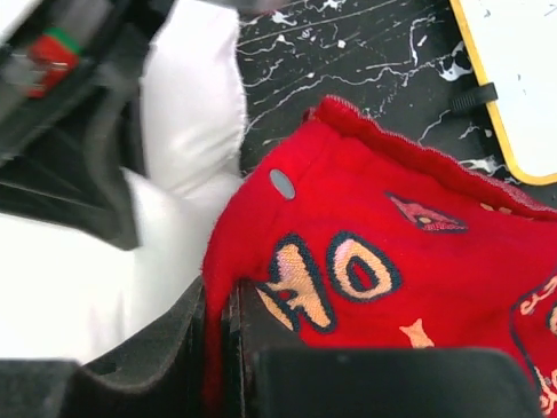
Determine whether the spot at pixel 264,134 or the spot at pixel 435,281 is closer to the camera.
the spot at pixel 435,281
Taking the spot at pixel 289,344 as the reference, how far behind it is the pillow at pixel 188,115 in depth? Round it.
15 centimeters
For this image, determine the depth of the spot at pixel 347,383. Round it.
3 centimeters
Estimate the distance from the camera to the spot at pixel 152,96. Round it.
22 centimeters
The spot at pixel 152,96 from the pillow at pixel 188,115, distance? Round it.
2 centimeters
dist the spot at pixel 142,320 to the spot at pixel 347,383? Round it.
20 centimeters
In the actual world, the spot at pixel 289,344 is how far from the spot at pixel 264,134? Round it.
29 centimeters
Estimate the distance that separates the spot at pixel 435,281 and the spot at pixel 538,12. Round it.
22 centimeters
